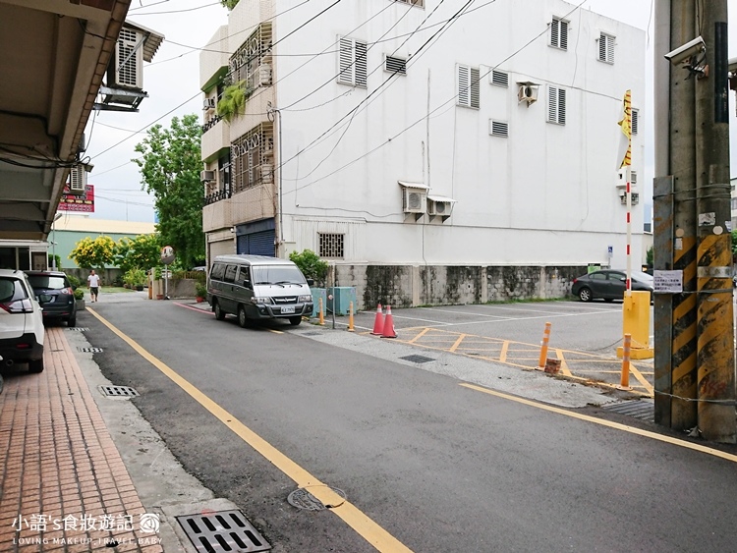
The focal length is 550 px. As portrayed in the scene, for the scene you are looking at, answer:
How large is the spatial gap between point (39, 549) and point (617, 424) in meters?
5.66

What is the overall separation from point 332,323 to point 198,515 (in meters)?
12.3

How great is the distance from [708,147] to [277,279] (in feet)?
38.5

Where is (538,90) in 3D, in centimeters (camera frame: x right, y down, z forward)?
(805, -882, 2591)

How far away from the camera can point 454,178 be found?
23.6 m

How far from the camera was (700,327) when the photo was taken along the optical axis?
588 cm

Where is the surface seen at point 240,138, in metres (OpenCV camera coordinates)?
(-5.57, -6.02, 23.69)

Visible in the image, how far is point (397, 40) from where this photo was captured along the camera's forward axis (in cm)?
2202

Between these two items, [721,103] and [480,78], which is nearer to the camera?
[721,103]

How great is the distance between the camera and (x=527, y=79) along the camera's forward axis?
2564 cm

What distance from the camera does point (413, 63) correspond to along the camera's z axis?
882 inches

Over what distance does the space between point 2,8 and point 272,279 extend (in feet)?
34.8

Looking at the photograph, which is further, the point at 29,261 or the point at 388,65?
the point at 29,261

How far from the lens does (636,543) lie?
3.50 meters

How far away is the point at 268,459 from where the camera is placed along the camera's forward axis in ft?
16.5

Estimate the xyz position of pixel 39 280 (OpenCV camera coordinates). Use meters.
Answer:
(-9.28, 0.11, 15.40)

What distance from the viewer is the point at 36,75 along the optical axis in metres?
6.91

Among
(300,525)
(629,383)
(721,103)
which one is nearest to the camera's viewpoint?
(300,525)

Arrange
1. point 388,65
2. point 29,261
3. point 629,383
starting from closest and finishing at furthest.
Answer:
1. point 629,383
2. point 388,65
3. point 29,261

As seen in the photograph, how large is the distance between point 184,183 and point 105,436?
99.6 feet

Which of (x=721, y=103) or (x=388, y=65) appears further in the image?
(x=388, y=65)

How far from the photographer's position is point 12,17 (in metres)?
5.46

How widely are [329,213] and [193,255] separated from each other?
18.5 metres
